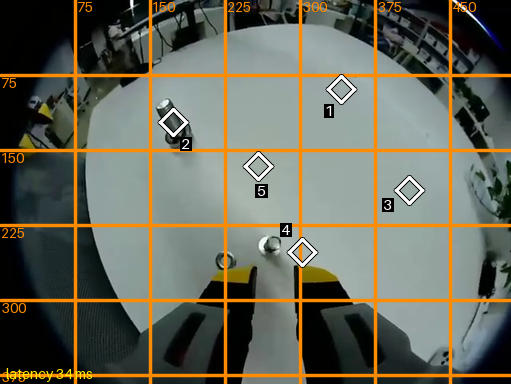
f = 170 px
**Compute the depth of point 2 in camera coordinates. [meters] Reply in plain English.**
The depth of point 2 is 0.158 meters.

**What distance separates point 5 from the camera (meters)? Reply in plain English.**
From the lens, point 5 is about 0.187 meters away.

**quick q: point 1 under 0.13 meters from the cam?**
No

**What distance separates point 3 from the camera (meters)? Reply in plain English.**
Looking through the camera, point 3 is about 0.189 meters away.

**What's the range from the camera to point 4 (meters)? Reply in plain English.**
The range from the camera to point 4 is 0.155 meters.

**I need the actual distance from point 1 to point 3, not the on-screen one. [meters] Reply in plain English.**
The Euclidean distance from point 1 to point 3 measures 0.221 meters.

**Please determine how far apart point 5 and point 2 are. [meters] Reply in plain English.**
The distance of point 5 from point 2 is about 0.113 meters.

